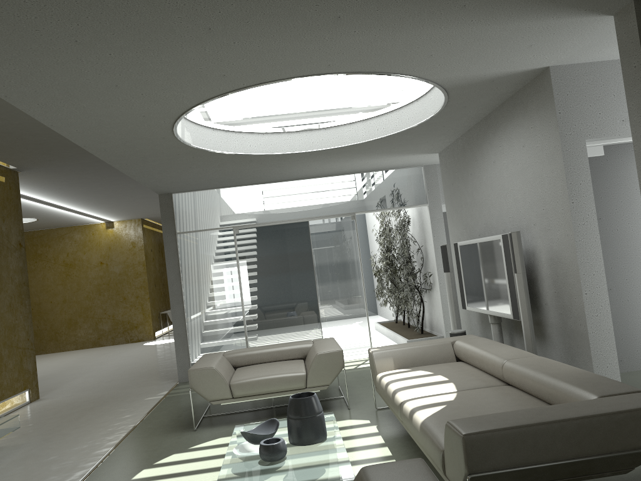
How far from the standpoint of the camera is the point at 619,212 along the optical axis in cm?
444

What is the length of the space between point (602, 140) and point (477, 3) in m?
1.99

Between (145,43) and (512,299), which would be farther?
(512,299)

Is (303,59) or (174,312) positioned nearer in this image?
(303,59)

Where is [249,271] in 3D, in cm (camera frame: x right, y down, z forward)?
(-102, 45, 798)

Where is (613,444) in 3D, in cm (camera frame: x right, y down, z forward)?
(129, 90, 244)

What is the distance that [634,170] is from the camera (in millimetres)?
4471

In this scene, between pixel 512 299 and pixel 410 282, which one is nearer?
pixel 512 299

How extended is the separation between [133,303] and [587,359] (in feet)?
41.9

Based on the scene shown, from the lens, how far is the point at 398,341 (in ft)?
29.2

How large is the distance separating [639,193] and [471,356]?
6.16ft

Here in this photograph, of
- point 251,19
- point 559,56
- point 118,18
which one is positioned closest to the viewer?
point 118,18

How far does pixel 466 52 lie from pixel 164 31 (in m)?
2.02

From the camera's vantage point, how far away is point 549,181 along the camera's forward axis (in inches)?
178

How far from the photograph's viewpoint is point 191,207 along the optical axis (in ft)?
26.3

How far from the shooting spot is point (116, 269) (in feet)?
48.9

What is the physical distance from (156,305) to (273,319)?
859cm

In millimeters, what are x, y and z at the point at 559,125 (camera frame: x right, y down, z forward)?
(1841, -885, 4279)

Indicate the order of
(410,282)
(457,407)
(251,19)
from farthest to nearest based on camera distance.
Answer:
1. (410,282)
2. (457,407)
3. (251,19)

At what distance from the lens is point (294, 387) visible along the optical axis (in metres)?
5.23

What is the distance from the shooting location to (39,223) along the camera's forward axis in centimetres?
1362

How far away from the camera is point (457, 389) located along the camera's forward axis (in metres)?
3.84

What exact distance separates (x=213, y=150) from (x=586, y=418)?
14.2 feet
